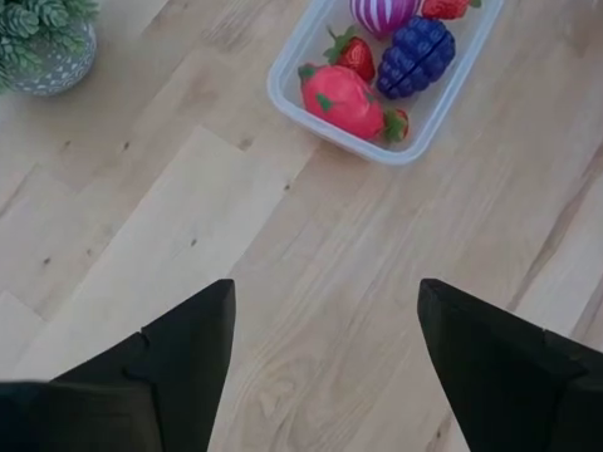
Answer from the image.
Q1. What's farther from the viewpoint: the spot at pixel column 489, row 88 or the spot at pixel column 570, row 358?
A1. the spot at pixel column 489, row 88

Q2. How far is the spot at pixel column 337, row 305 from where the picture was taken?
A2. 30.4cm

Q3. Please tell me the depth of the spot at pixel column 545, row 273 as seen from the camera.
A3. 30.7cm

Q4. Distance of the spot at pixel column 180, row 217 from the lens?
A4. 31.9cm

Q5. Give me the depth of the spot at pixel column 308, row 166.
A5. 32.7cm

